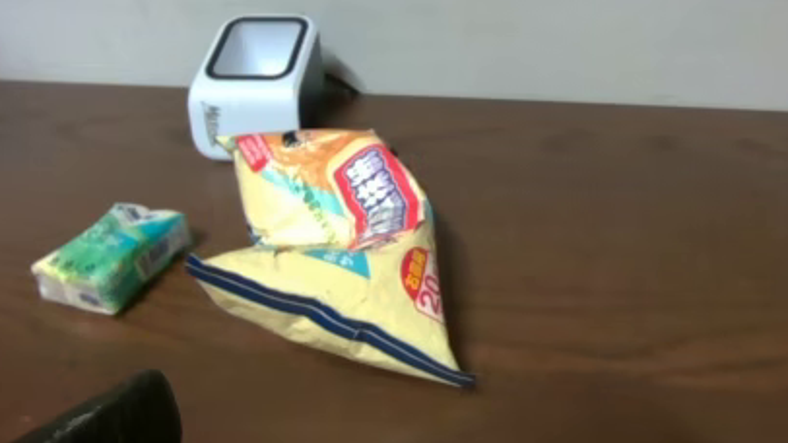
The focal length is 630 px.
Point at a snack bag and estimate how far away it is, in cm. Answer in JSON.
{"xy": [332, 197], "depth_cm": 37.1}
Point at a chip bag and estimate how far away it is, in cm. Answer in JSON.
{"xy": [338, 288], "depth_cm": 27.8}
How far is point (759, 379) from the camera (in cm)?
31.3
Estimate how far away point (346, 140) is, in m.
0.381
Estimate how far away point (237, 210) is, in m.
0.446
